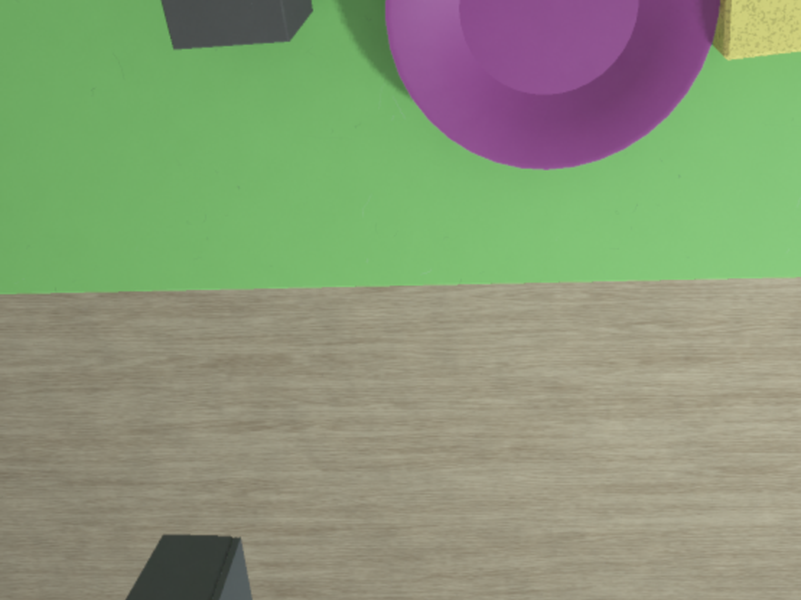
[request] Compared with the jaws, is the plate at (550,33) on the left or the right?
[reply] right
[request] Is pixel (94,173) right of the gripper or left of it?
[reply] left
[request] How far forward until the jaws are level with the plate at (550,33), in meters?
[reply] 0.310
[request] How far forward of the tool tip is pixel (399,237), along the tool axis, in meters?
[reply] 0.315
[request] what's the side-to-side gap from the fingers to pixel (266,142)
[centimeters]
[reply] left by 12.1
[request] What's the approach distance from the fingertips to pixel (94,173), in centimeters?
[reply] 31.2
